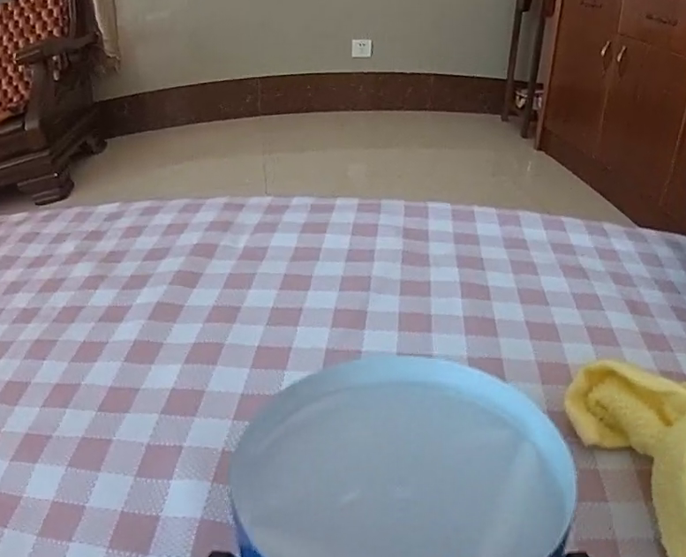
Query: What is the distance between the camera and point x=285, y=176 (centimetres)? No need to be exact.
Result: 172
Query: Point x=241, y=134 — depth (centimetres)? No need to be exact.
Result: 216
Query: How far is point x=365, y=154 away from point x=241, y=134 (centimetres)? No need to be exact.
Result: 57
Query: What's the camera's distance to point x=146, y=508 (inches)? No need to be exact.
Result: 6
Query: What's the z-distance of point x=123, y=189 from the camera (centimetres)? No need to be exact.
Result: 171
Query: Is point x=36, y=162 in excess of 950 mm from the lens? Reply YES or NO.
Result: YES
